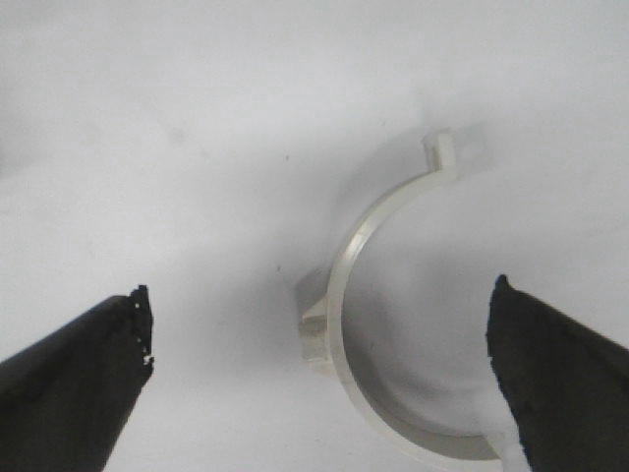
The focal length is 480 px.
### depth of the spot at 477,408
8.3 inches

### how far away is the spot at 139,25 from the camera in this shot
8.1 inches

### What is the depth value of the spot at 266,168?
8.2 inches

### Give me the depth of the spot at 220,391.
8.3 inches

